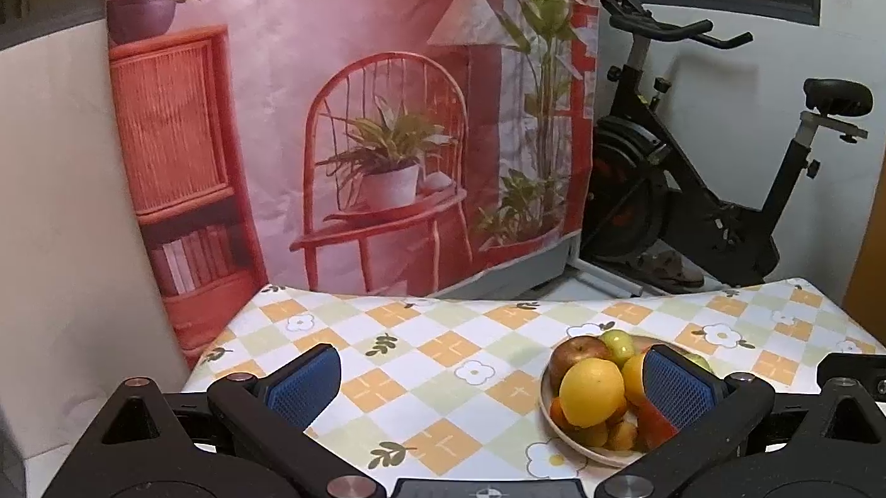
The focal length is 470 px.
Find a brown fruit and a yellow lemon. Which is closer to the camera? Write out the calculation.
Brown fruit: pixel (581, 345), depth ≈ 46.2 cm
Yellow lemon: pixel (592, 390), depth ≈ 38.1 cm
Comparison: 38.1 < 46.2
Closer to the camera: yellow lemon
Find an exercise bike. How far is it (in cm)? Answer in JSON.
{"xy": [648, 194], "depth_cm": 144.7}
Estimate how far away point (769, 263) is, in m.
1.245
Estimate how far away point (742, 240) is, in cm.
125.2
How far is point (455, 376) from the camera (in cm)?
50.6
